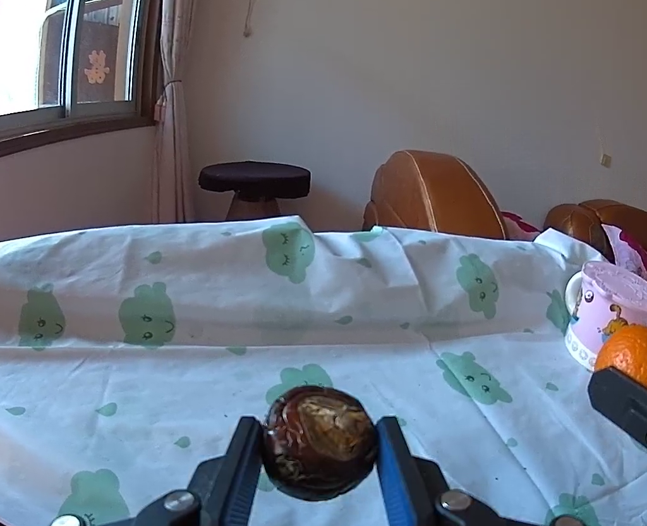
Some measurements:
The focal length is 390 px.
I need to know which is nearer the camera, the spot at pixel 52,182 or the dark wrinkled fruit at 320,442. dark wrinkled fruit at 320,442
Distance of the dark wrinkled fruit at 320,442 relative to the spot at pixel 288,427, in inches? Leave out the unit. 0.4
how far apart the spot at pixel 498,59 and the spot at pixel 52,182
[inches] Leave out the unit. 97.2
Tell me how far it is between the spot at pixel 508,130 and the spot at pixel 501,393. [inches] Leave out the unit. 94.6
What's the straight distance from the spot at pixel 156,231 over to the spot at pixel 429,509, in inches? Leave out the unit. 11.7
I need to know: is the spot at pixel 508,130 nearer the camera than the spot at pixel 501,393 is? Return a boolean. false
Work out how far the spot at pixel 498,59 is from the camera's viewpoint. [inches] Leave out the unit. 79.5
Depth to the spot at pixel 288,427, please. [inches] Leave out the unit. 4.0
